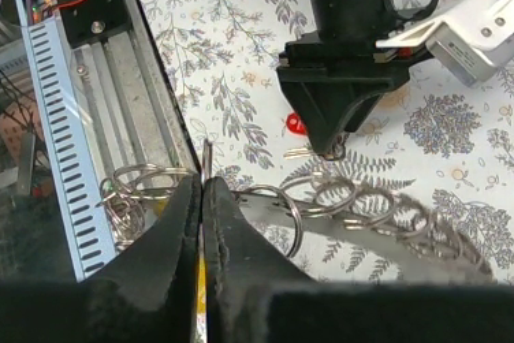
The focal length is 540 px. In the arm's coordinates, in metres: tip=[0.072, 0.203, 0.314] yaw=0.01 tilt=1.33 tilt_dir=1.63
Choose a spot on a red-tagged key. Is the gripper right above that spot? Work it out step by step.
Red-tagged key: at (291, 125)
Going straight down, the gripper lands at: (286, 305)
Gap right in the image ≈ 0.015 m
Gap up in the image ≈ 0.154 m
Image right, in the arm's axes = (cos(yaw), sin(yaw)) = (cos(0.01), sin(0.01)) = (1.000, 0.010)
Image up, in the arm's axes = (-sin(yaw), cos(yaw)) = (-0.010, 1.000)
Move = gap right × image right + gap up × image up = 0.015 × (1.000, 0.010) + 0.154 × (-0.010, 1.000) = (0.013, 0.154) m
Goal = tip + move = (0.072, 0.203) + (0.013, 0.154) = (0.085, 0.357) m
Distance to move = √(0.013² + 0.154²) = 0.155 m
Lined up (within 0.02 m)? 0.155 ≥ 0.02, so no
